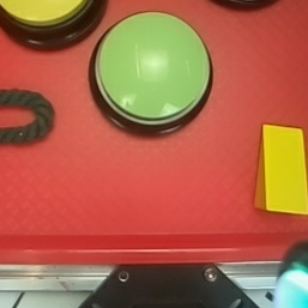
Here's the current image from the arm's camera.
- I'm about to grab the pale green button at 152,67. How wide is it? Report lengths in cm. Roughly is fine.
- Close to 8 cm.
